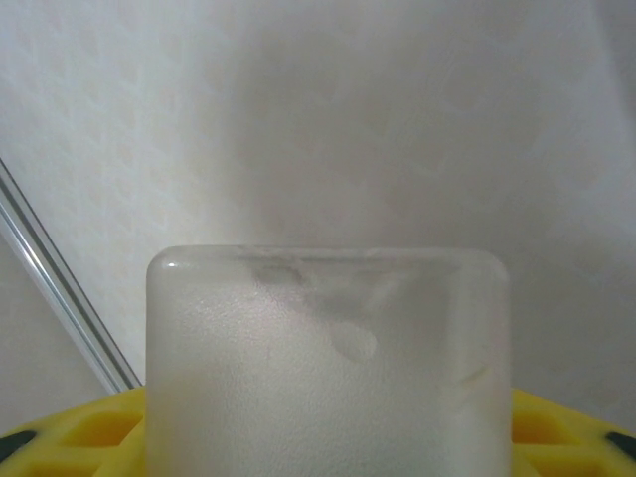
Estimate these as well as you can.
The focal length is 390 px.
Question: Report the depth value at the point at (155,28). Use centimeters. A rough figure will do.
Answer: 33

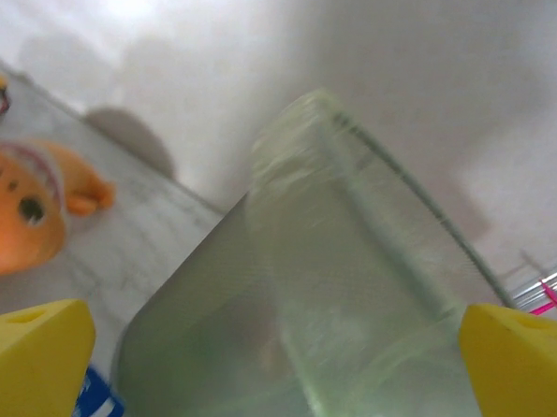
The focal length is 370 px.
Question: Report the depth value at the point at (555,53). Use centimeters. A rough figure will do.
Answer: 49

